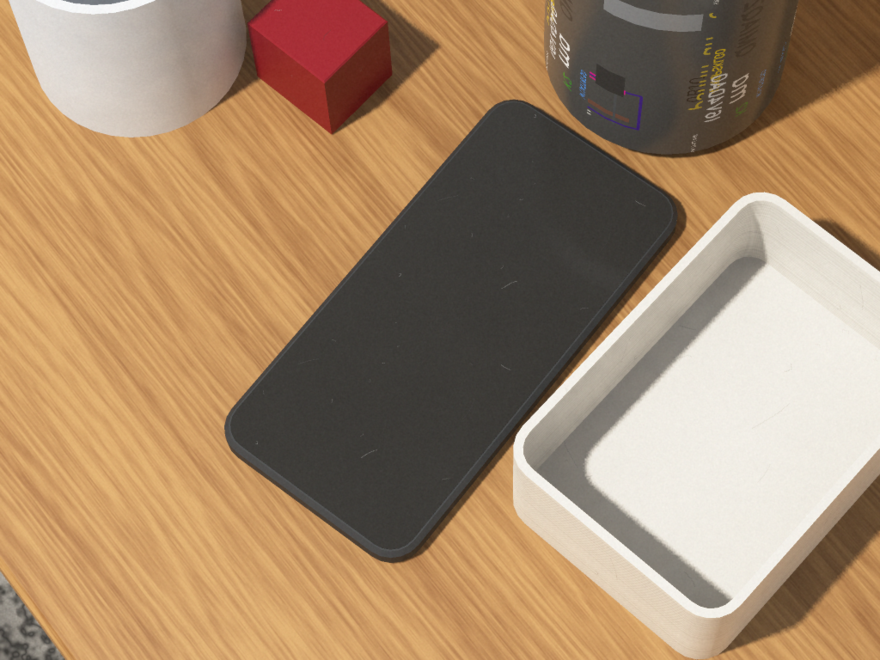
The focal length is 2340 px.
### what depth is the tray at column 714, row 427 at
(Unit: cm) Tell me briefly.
70.6 centimetres.

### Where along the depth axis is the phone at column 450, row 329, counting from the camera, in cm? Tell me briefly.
Close to 71.6 centimetres.

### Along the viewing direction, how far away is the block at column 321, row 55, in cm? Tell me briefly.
The depth is 72.5 centimetres.

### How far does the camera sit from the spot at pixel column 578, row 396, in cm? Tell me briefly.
Its depth is about 68.4 centimetres.

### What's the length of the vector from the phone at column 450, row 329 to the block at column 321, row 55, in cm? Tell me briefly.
It comes to 9.4 centimetres.

